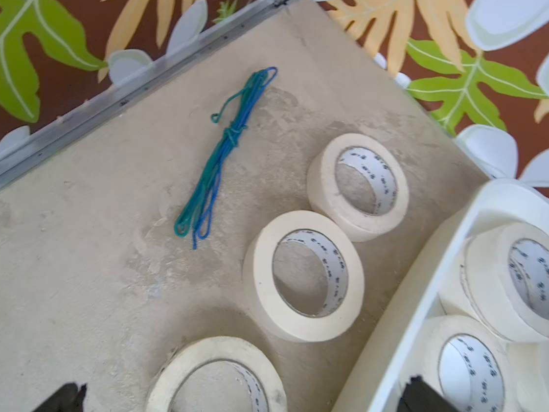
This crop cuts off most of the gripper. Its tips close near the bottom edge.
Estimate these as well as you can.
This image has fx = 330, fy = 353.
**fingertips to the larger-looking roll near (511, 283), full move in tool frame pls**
26.4 cm right, 11.7 cm down, 20.3 cm forward

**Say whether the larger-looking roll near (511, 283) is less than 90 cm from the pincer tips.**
yes

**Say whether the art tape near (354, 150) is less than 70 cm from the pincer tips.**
yes

